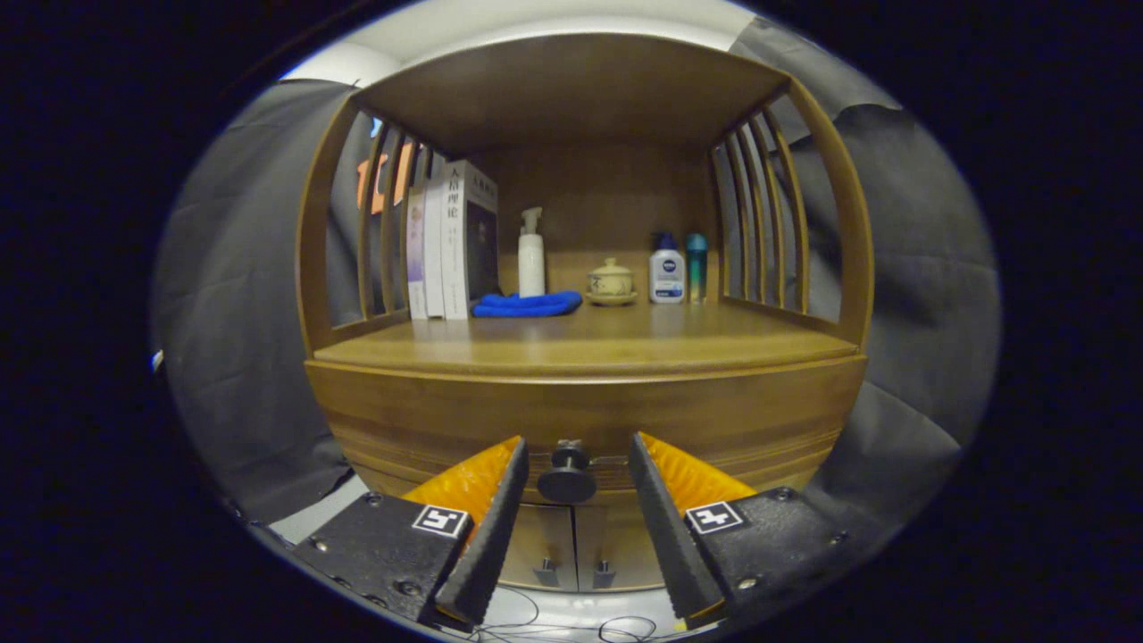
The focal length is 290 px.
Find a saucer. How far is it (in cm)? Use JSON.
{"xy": [610, 302], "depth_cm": 44.8}
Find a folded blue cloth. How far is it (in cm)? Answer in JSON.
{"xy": [527, 304], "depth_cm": 38.5}
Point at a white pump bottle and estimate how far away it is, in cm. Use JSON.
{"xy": [532, 254], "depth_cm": 46.4}
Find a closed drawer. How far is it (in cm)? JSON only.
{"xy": [579, 416], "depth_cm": 17.9}
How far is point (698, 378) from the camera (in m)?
0.170
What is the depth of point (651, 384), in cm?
17.2
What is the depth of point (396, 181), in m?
0.305
